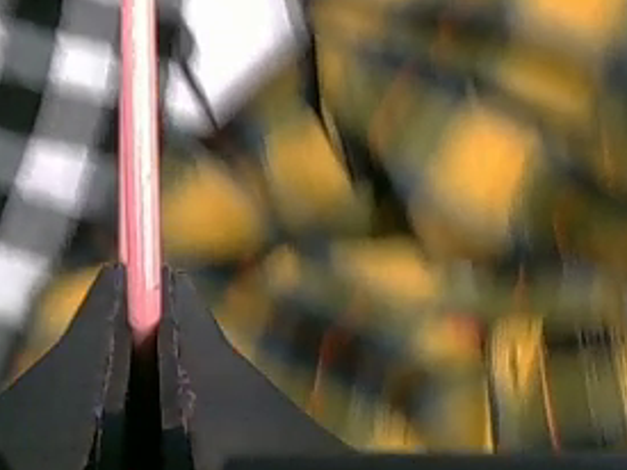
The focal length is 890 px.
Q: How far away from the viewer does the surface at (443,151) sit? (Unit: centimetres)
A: about 55.1 centimetres
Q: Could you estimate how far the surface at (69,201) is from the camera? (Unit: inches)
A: about 21.3 inches
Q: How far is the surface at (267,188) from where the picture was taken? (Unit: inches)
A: about 22.1 inches
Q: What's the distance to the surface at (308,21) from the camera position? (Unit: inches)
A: about 23.8 inches
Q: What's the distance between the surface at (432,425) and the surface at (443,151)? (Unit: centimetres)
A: about 16.0 centimetres
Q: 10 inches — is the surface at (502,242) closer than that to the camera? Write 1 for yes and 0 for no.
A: 0
